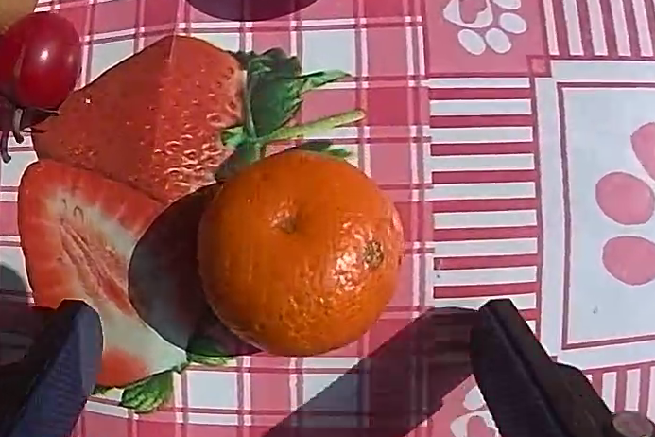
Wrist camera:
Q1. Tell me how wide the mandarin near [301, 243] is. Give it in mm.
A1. Approx. 37 mm

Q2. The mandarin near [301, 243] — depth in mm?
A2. Approx. 99 mm

